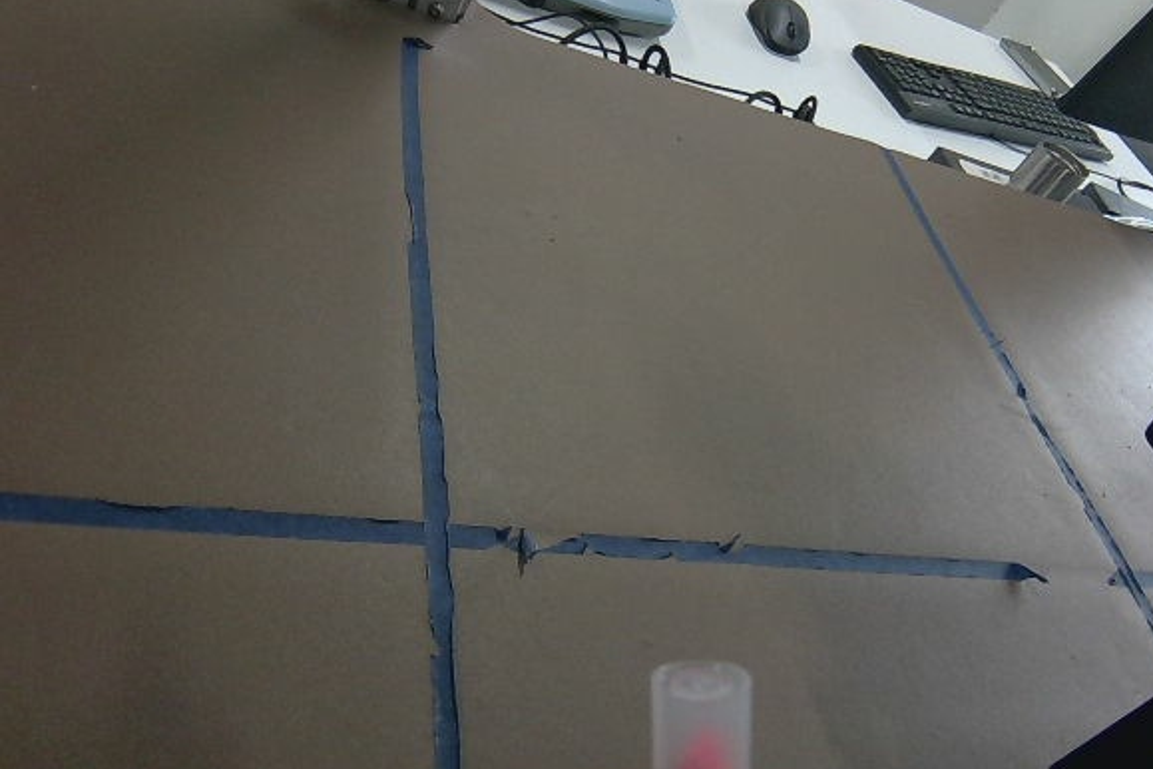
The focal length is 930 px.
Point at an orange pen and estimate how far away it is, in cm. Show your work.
Position in the image: (701, 740)
Opposite edges: (652, 740), (751, 740)
Size in pixels = 751 - 652 = 99 px
True size ~ 1.6 cm
Depth = focal length * true size / size in pixels = 930 * 1.6 / 99 = 15.0 cm
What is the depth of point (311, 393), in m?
0.364
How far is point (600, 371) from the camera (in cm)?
44.4
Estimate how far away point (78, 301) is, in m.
0.346
